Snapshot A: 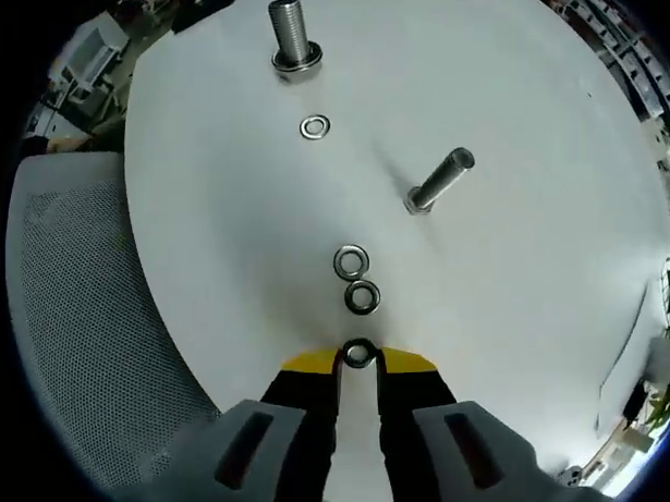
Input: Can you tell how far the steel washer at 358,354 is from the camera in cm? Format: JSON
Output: {"answer_cm": 12.2}
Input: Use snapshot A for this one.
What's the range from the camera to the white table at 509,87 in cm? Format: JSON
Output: {"answer_cm": 12.3}
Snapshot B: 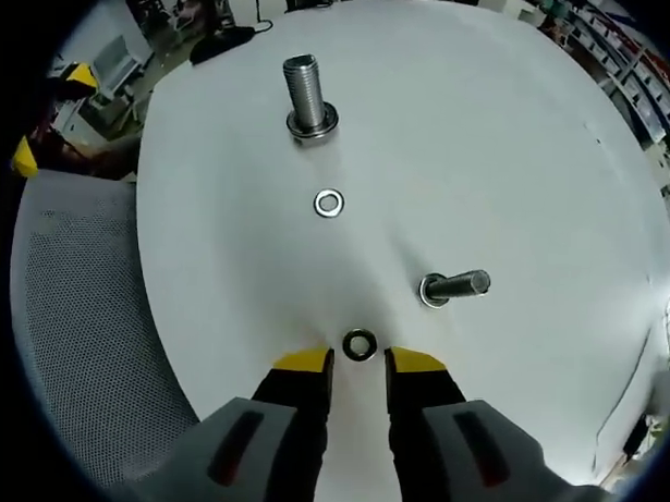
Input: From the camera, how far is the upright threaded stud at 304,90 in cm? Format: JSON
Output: {"answer_cm": 10.9}
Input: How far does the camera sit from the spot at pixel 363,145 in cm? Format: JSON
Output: {"answer_cm": 15.1}
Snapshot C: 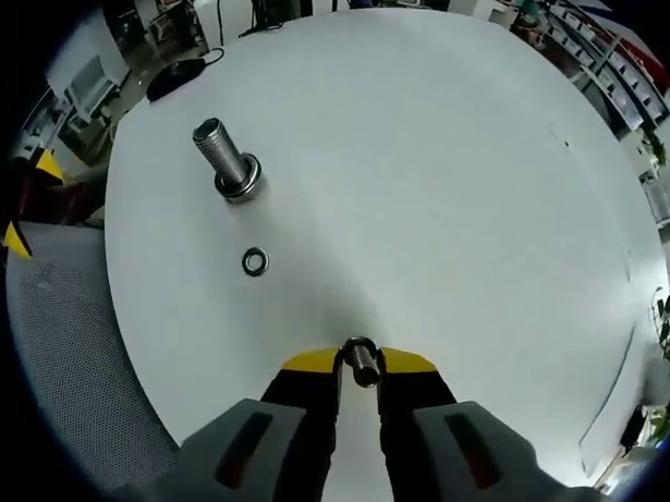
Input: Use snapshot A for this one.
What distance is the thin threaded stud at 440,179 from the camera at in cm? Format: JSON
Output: {"answer_cm": 8.2}
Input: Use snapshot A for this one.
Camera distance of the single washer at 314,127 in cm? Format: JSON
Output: {"answer_cm": 13.1}
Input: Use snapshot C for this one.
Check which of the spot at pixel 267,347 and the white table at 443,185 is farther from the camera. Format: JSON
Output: {"answer": "white table at 443,185"}
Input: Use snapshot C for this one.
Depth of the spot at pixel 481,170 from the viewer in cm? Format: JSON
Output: {"answer_cm": 16.2}
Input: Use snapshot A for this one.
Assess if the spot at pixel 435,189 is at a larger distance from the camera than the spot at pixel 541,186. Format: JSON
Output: {"answer": false}
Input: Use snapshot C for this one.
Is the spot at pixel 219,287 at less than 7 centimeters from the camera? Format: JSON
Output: {"answer": false}
